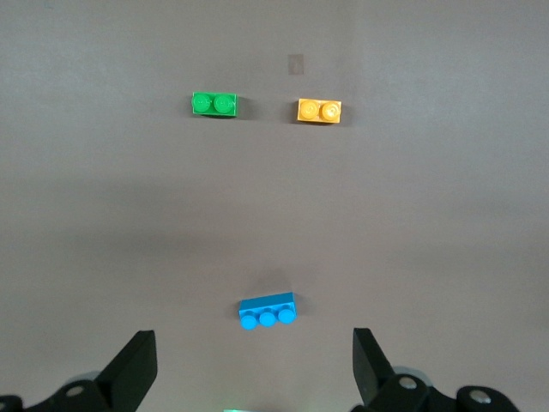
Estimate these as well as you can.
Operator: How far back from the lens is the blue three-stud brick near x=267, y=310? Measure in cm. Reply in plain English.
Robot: Roughly 55.9 cm from the viewpoint.
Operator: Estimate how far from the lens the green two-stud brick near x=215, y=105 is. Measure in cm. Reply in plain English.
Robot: It's roughly 47.1 cm from the lens.
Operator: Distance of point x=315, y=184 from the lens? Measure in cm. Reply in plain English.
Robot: Close to 54.7 cm.
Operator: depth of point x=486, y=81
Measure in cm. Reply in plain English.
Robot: It's 51.3 cm away.
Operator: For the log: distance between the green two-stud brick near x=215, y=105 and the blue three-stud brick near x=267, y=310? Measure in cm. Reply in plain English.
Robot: The distance is about 33.7 cm.
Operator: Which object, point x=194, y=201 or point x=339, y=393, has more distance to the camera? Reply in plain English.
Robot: That would be point x=339, y=393.
